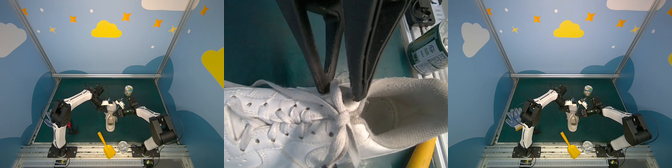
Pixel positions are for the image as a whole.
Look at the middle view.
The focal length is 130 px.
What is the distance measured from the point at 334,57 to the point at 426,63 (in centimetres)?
21.4

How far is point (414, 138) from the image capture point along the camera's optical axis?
0.122 meters

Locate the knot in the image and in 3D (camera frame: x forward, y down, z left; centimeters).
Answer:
(343,115), at (9.1, 2.1, -0.5)

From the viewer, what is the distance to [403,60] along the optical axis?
0.878ft

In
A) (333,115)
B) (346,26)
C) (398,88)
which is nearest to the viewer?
(346,26)

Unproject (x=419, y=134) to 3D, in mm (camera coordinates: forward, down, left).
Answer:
(123, 45, -77)

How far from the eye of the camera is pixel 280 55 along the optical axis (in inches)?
7.59

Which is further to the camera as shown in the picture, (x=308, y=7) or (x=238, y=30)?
(x=238, y=30)

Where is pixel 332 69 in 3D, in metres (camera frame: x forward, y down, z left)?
(0.115, -0.011, 0.003)

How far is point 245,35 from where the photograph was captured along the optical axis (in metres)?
0.184

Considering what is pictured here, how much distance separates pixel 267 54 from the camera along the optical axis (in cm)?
18.7

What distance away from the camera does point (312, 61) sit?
9.4 centimetres

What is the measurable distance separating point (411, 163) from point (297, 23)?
231mm

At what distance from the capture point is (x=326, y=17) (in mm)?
97

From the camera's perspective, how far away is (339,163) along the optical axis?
9.6 cm

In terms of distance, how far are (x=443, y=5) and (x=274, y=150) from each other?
0.462 m

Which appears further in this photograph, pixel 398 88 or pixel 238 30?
pixel 238 30

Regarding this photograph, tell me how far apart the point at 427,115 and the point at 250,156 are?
0.168 meters
